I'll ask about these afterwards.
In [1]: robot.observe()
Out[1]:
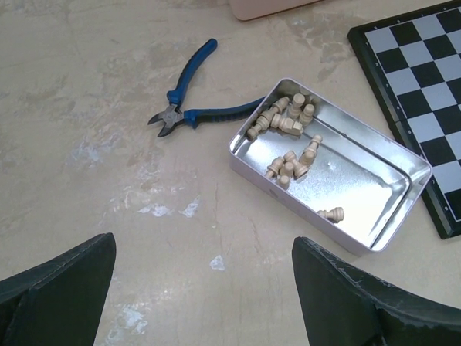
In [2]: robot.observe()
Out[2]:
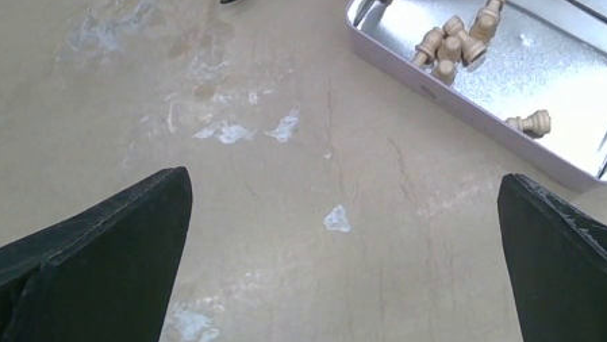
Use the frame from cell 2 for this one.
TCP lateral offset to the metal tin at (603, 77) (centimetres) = right: 16.4
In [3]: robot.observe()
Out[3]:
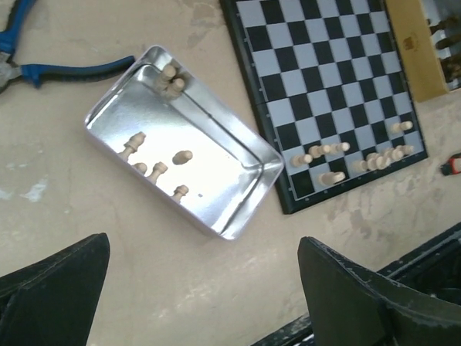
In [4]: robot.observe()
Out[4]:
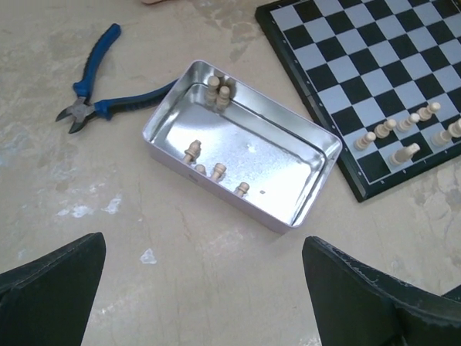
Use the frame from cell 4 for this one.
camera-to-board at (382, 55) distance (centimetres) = 43.2
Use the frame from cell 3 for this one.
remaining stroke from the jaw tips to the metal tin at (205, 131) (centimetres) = 23.1
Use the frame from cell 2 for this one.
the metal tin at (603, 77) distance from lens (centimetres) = 39.5
